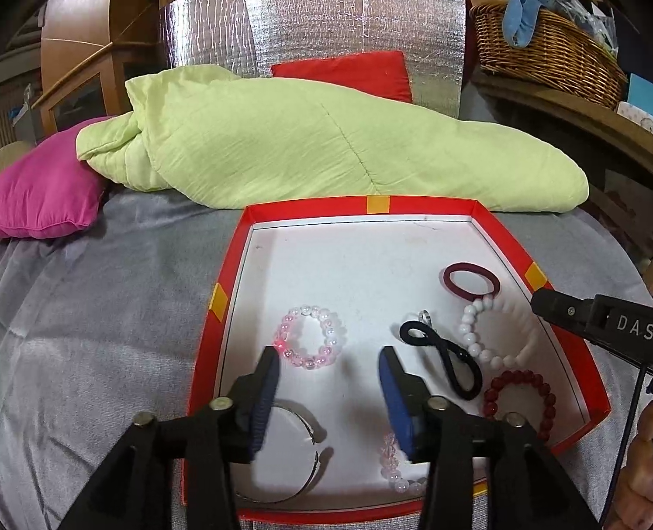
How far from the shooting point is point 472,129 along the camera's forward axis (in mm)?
329

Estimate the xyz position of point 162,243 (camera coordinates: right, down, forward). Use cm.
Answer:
(-20.7, -3.1, 29.4)

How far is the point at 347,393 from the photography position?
0.148 metres

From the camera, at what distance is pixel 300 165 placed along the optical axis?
0.309 m

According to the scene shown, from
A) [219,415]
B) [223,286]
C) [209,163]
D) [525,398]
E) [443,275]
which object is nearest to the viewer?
[219,415]

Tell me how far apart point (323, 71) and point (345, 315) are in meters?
0.781

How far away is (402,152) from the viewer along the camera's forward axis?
304 mm

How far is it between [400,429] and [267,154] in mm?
309

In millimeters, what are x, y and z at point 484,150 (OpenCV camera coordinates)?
(214, -161, 296)

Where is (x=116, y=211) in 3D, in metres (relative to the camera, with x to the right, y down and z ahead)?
(-0.363, -0.101, 0.355)

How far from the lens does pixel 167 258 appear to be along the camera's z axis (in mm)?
266

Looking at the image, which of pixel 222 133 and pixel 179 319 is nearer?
pixel 179 319

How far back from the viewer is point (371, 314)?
0.192 meters

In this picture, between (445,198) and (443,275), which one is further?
(445,198)

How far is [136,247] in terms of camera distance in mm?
299

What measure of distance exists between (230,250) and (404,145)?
240mm

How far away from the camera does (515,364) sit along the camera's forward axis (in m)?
0.147

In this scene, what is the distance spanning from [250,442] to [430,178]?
13.05 inches

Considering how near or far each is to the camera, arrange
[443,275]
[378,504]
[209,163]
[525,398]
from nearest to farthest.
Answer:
1. [378,504]
2. [525,398]
3. [443,275]
4. [209,163]

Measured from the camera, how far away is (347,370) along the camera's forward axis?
0.160 metres

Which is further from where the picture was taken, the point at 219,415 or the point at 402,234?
the point at 402,234

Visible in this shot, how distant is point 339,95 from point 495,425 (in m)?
0.361

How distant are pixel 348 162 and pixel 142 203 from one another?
32.9cm
